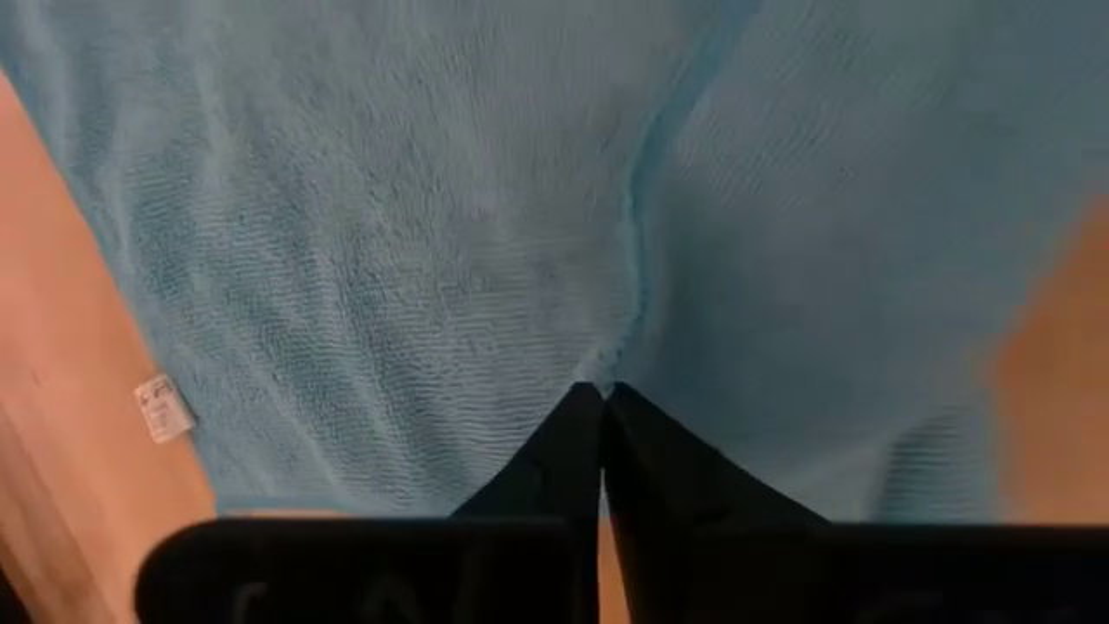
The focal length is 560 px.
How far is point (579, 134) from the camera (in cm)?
11.2
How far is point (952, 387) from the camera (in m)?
0.107
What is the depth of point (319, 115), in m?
0.127
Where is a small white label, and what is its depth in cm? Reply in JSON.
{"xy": [167, 416], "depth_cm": 17.5}
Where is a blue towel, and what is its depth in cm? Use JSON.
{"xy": [444, 205], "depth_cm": 12.4}
